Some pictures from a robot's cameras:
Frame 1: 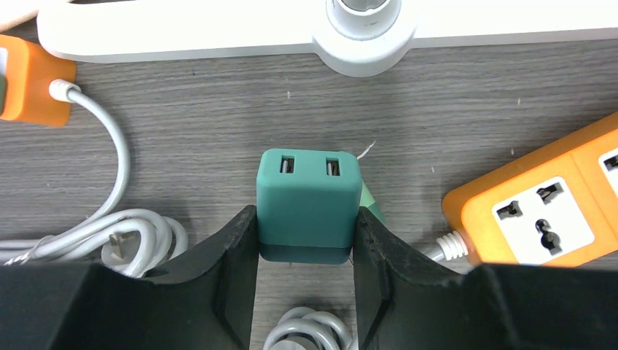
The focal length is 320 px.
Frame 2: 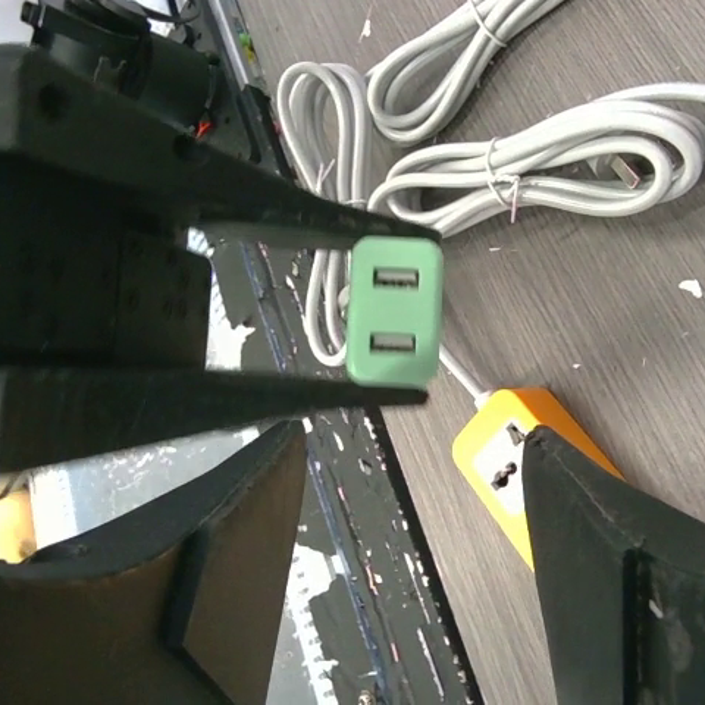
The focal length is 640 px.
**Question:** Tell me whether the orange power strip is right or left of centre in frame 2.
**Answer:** Right

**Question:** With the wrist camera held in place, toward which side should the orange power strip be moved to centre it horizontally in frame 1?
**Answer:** Left

